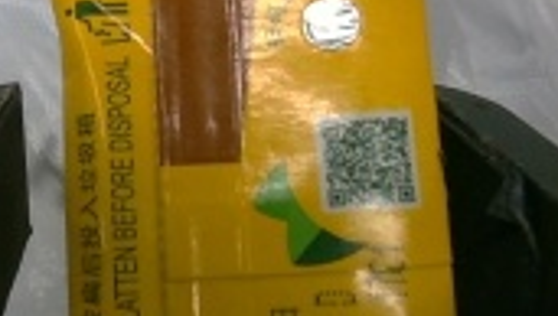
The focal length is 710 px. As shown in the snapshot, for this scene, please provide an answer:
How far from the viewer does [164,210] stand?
89 mm

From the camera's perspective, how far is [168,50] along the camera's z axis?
9.3 centimetres

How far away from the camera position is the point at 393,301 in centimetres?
9.0

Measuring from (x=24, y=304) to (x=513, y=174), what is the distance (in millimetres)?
129

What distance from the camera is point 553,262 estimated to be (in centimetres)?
7.8

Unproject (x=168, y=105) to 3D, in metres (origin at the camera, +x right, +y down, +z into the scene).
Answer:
(-0.015, -0.007, 0.093)

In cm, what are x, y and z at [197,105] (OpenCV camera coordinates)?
(-1.1, -0.7, 9.3)

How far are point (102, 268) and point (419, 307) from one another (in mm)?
38

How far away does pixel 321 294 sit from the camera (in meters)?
0.094

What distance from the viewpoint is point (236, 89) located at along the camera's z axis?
0.307 feet

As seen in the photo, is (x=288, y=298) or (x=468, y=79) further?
(x=468, y=79)

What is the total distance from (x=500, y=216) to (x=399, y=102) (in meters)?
0.017

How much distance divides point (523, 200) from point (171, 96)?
0.044 meters

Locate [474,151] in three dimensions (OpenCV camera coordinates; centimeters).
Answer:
(2.3, -0.1, 8.9)

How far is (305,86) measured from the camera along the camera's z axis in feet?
0.309

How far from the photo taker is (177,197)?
93 mm

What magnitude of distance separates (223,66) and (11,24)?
0.108 m

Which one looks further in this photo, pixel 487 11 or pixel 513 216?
pixel 487 11

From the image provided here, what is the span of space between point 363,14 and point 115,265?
46mm

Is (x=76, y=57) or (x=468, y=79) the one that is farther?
(x=468, y=79)

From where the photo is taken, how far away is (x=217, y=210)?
93mm
